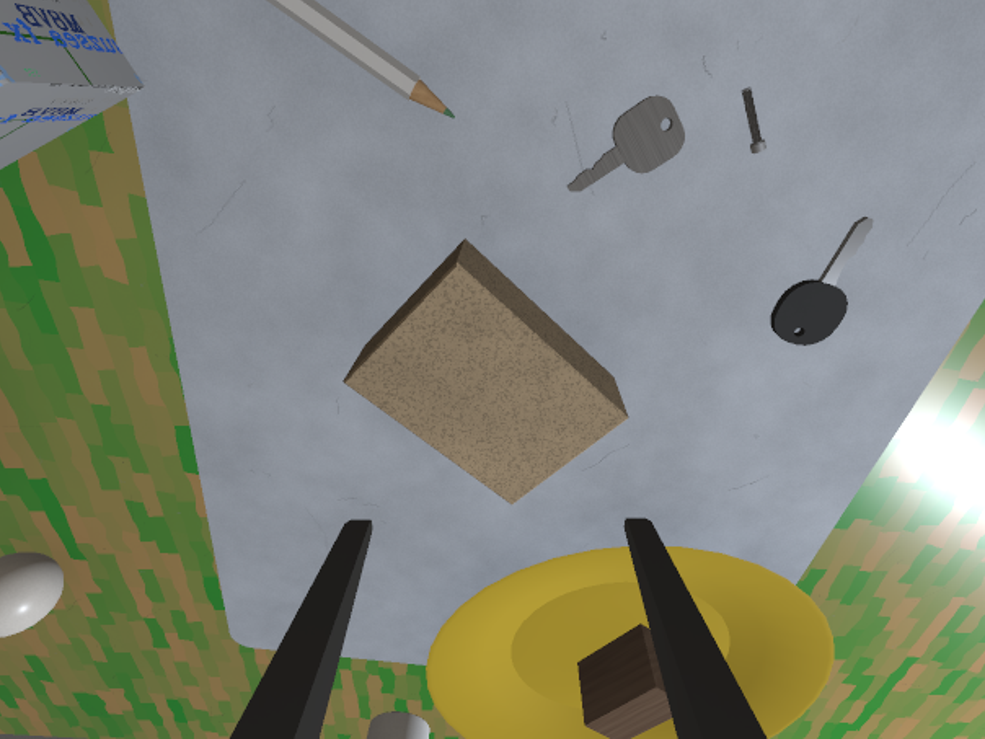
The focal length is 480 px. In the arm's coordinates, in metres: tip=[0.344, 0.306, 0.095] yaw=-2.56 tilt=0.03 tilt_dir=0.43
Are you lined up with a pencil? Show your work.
Pencil: pixel (330, 28)
Spot straight below the gripper: (503, 403)
Gap right in the picture ≈ -0.053 m
Gap up in the picture ≈ 0.118 m
Picture right, in the arm's axes = (cos(yaw), sin(yaw)) = (cos(-2.56), sin(-2.56)) = (-0.836, -0.549)
Picture up, in the arm's axes = (-sin(yaw), cos(yaw)) = (0.549, -0.836)
Move = gap right * picture right + gap up * picture up = -0.053 * (-0.836, -0.549) + 0.118 * (0.549, -0.836) = (0.109, -0.070) m
New position = tip + move = (0.344, 0.306) + (0.109, -0.070) = (0.453, 0.236) m
Distance to move = sqrt(0.109^2 + (-0.070)^2) = 0.130 m
Lined up (within 0.02 m)? 0.130 >= 0.02, so no
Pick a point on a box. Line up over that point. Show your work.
Box: pixel (488, 377)
Spot straight below the gripper: (503, 403)
Gap right in the picture ≈ -0.005 m
Gap up in the picture ≈ 0.011 m
Picture right, in the arm's axes = (cos(yaw), sin(yaw)) = (cos(-2.56), sin(-2.56)) = (-0.836, -0.549)
Picture up, in the arm's axes = (-sin(yaw), cos(yaw)) = (0.549, -0.836)
Move = gap right * picture right + gap up * picture up = -0.005 * (-0.836, -0.549) + 0.011 * (0.549, -0.836) = (0.010, -0.006) m
New position = tip + move = (0.344, 0.306) + (0.010, -0.006) = (0.354, 0.300) m
Distance to move = sqrt(0.010^2 + (-0.006)^2) = 0.012 m
Lined up before moving (within 0.02 m)? 0.012 < 0.02, so yes
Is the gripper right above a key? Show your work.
Key: pixel (638, 141)
Spot straight below the gripper: (503, 403)
Gap right in the picture ≈ 0.045 m
Gap up in the picture ≈ 0.088 m
Picture right, in the arm's axes = (cos(yaw), sin(yaw)) = (cos(-2.56), sin(-2.56)) = (-0.836, -0.549)
Picture up, in the arm's axes = (-sin(yaw), cos(yaw)) = (0.549, -0.836)
Move = gap right * picture right + gap up * picture up = 0.045 * (-0.836, -0.549) + 0.088 * (0.549, -0.836) = (0.011, -0.098) m
New position = tip + move = (0.344, 0.306) + (0.011, -0.098) = (0.355, 0.208) m
Distance to move = sqrt(0.011^2 + (-0.098)^2) = 0.099 m
Lined up (within 0.02 m)? 0.099 >= 0.02, so no
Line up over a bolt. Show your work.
Bolt: pixel (752, 123)
Spot straight below the gripper: (503, 403)
Gap right in the picture ≈ 0.081 m
Gap up in the picture ≈ 0.094 m
Picture right, in the arm's axes = (cos(yaw), sin(yaw)) = (cos(-2.56), sin(-2.56)) = (-0.836, -0.549)
Picture up, in the arm's axes = (-sin(yaw), cos(yaw)) = (0.549, -0.836)
Move = gap right * picture right + gap up * picture up = 0.081 * (-0.836, -0.549) + 0.094 * (0.549, -0.836) = (-0.016, -0.123) m
New position = tip + move = (0.344, 0.306) + (-0.016, -0.123) = (0.328, 0.183) m
Distance to move = sqrt((-0.016)^2 + (-0.123)^2) = 0.124 m
Lined up before moving (within 0.02 m)? 0.124 >= 0.02, so no
